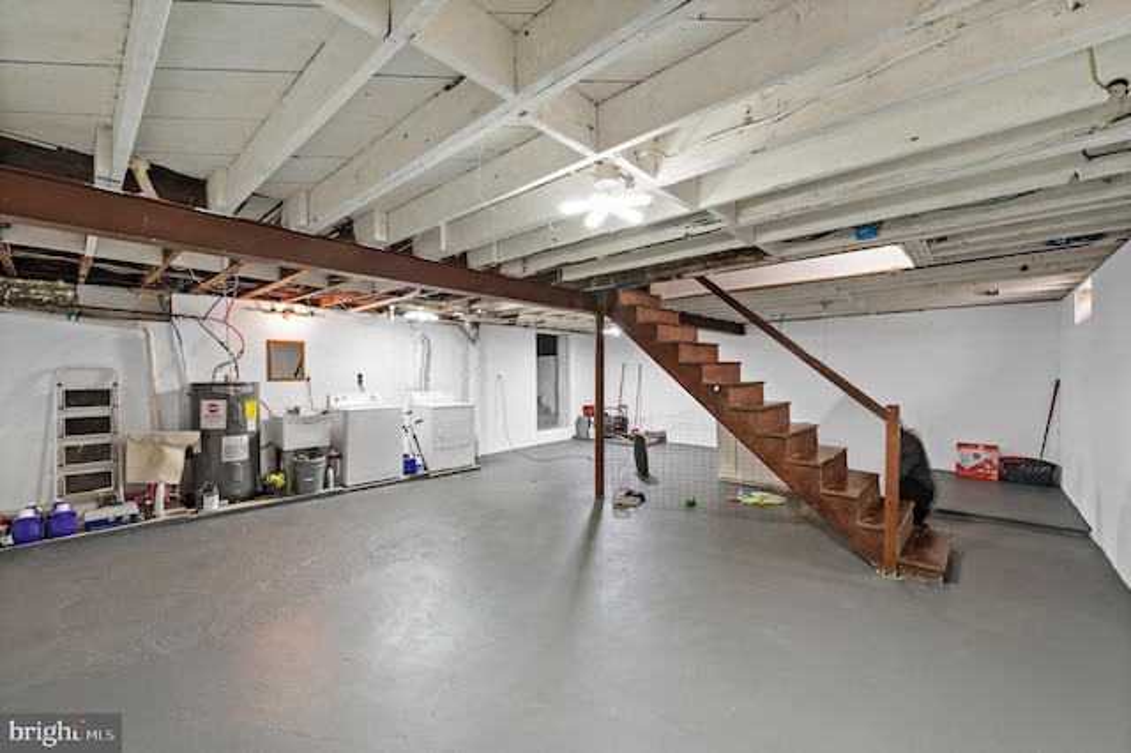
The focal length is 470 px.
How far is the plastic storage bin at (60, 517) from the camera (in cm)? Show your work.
Opposite edges: (62, 501), (62, 537)
Actual size ≈ 29.8 cm
Size in the image = 537 - 501 = 36 px
Distance from the camera = focal length * actual size / size in the image = 470 * 29.8 / 36 = 389.1 cm
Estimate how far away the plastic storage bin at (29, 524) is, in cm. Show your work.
Opposite edges: (29, 504), (29, 543)
Actual size ≈ 30.5 cm
Size in the image = 543 - 504 = 39 px
Distance from the camera = focal length * actual size / size in the image = 470 * 30.5 / 39 = 367.6 cm
